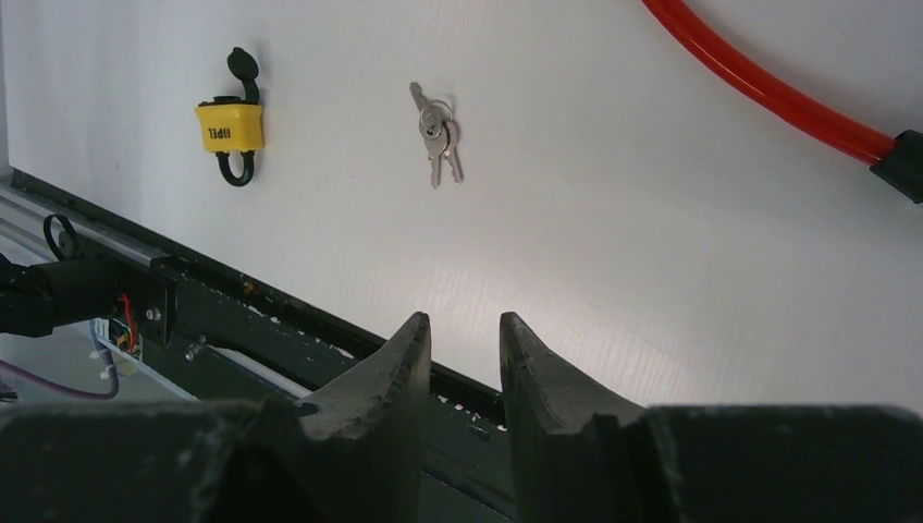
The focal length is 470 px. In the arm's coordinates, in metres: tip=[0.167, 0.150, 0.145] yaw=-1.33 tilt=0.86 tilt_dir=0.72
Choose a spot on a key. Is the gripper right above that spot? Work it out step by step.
Key: pixel (450, 153)
Going straight down, the gripper lands at: (579, 261)
Error right in the image ≈ -0.082 m
Error up in the image ≈ 0.064 m
Image right, in the arm's axes = (cos(yaw), sin(yaw)) = (cos(-1.33), sin(-1.33)) = (0.238, -0.971)
Image up, in the arm's axes = (-sin(yaw), cos(yaw)) = (0.971, 0.238)
Move = error right · image right + error up · image up = -0.082 · (0.238, -0.971) + 0.064 · (0.971, 0.238) = (0.043, 0.095) m
New position = tip + move = (0.167, 0.150) + (0.043, 0.095) = (0.210, 0.245) m
Length of the move = √(0.043² + 0.095²) = 0.104 m
Lined up (within 0.02 m)? 0.104 ≥ 0.02, so no
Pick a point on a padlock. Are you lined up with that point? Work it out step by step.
Padlock: pixel (229, 114)
Going straight down, the gripper lands at: (579, 261)
Error right in the image ≈ -0.254 m
Error up in the image ≈ 0.099 m
Image right, in the arm's axes = (cos(yaw), sin(yaw)) = (cos(-1.33), sin(-1.33)) = (0.238, -0.971)
Image up, in the arm's axes = (-sin(yaw), cos(yaw)) = (0.971, 0.238)
Move = error right · image right + error up · image up = -0.254 · (0.238, -0.971) + 0.099 · (0.971, 0.238) = (0.036, 0.270) m
New position = tip + move = (0.167, 0.150) + (0.036, 0.270) = (0.203, 0.420) m
Length of the move = √(0.036² + 0.270²) = 0.272 m
Lined up (within 0.02 m)? 0.272 ≥ 0.02, so no
